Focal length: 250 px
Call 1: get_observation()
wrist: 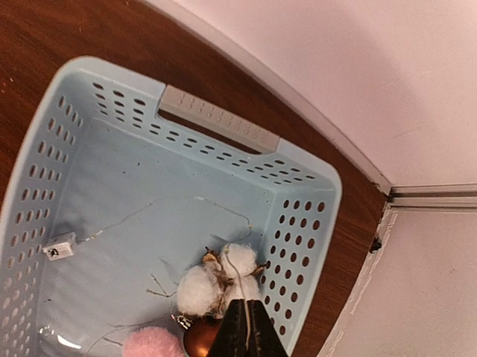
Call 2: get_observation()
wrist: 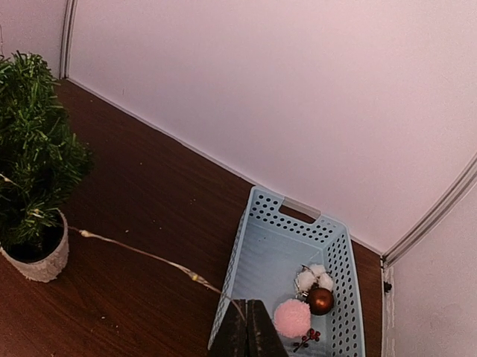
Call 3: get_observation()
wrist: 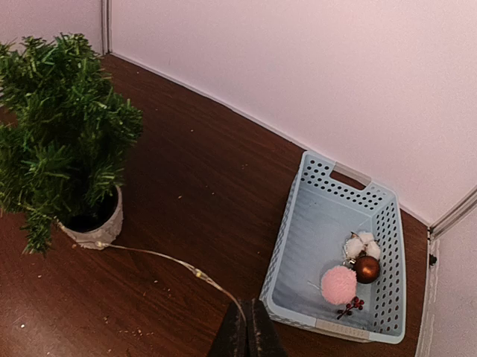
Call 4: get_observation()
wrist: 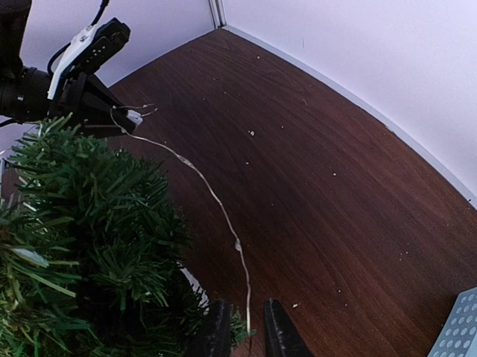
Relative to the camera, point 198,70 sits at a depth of 49 cm.
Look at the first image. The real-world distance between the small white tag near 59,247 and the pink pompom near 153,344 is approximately 11 cm.
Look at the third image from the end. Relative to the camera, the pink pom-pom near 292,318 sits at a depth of 32 cm.
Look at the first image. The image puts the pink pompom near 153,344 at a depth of 16 cm.
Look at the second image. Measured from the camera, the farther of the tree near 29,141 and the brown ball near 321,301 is the brown ball.
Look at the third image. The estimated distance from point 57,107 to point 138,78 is 54 cm.
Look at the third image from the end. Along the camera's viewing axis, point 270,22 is 45 cm out.
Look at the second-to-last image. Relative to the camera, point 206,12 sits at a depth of 52 cm.
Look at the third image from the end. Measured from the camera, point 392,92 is 43 cm away.
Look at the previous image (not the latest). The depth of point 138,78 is 64 cm.
